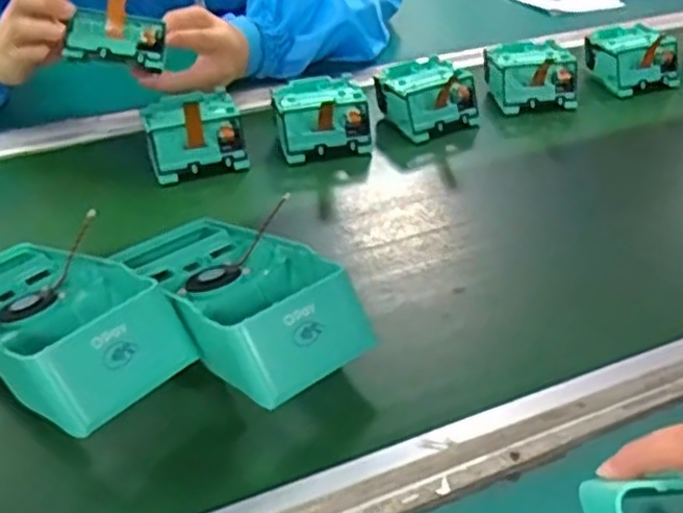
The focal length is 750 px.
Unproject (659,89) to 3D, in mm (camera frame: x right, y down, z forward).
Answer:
(306, -161, 711)

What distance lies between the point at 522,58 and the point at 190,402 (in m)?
0.444

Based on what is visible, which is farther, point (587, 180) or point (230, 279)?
point (587, 180)

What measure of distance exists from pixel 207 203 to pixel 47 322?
17.9cm

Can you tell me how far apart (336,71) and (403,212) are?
0.264 metres

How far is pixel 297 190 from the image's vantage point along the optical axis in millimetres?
583

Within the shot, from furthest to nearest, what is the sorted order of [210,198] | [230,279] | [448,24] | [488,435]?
[448,24], [210,198], [230,279], [488,435]

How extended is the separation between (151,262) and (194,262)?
1.10 inches

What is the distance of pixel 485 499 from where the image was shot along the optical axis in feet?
1.125

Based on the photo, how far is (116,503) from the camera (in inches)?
14.38

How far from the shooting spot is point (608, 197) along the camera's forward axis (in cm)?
58.6

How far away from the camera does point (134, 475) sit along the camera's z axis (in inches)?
14.94

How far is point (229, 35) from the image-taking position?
659 millimetres

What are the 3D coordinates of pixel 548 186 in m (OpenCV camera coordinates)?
(0.166, -0.056, 0.597)

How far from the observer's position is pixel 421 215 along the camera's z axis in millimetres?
553

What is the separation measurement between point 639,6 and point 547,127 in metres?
0.353

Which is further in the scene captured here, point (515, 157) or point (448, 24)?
point (448, 24)

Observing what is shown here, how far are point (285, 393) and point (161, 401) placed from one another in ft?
0.258

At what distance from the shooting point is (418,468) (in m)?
0.365

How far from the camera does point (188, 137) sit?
1.971 feet

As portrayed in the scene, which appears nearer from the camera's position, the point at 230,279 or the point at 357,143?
the point at 230,279

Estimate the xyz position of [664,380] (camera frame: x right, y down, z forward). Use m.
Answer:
(0.177, 0.067, 0.404)

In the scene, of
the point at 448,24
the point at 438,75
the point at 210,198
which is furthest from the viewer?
the point at 448,24
